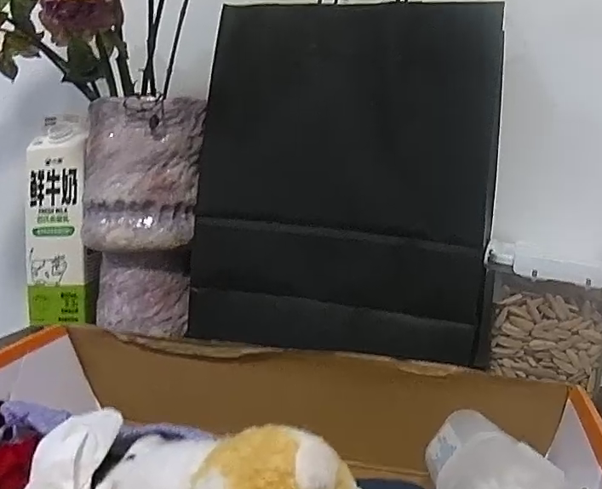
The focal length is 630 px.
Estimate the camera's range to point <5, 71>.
Its depth is about 567 mm.
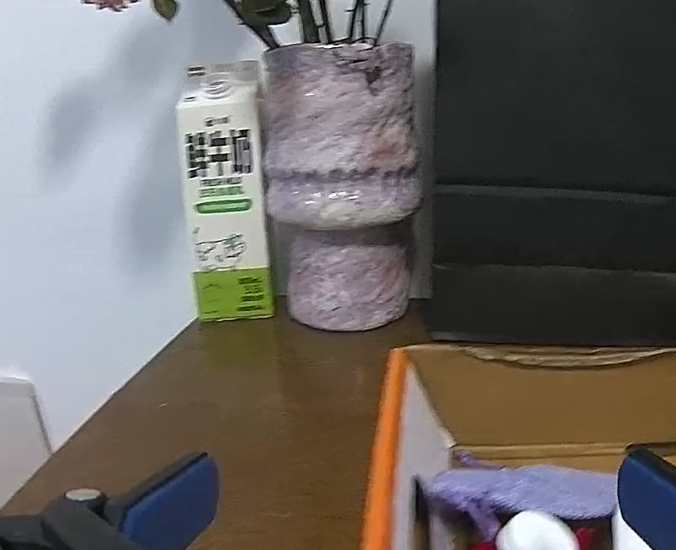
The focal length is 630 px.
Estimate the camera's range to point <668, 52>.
Its depth is about 405 mm.
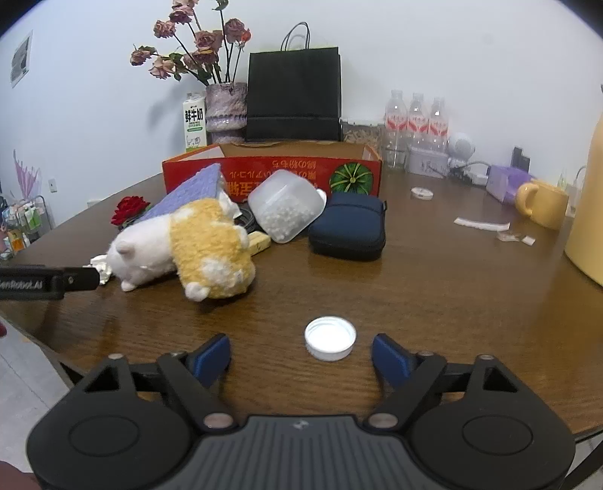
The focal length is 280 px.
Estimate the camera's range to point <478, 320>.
Its depth is about 181 mm.
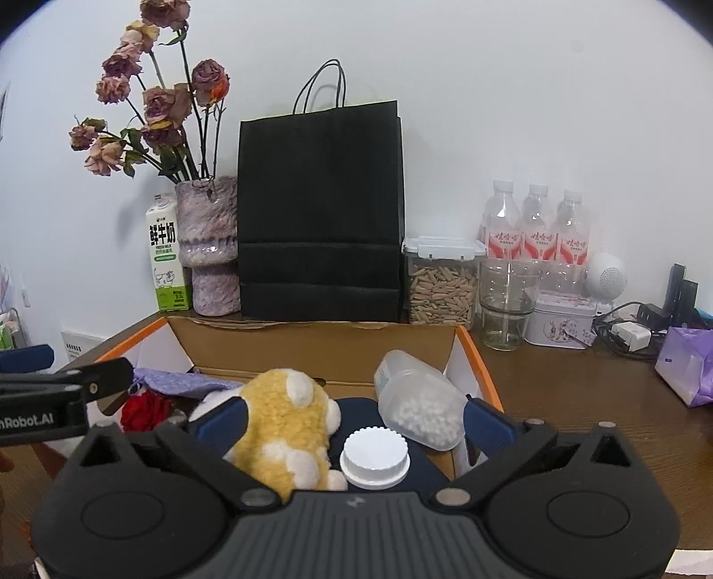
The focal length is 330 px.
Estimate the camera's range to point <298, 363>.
Its depth is about 341 mm.
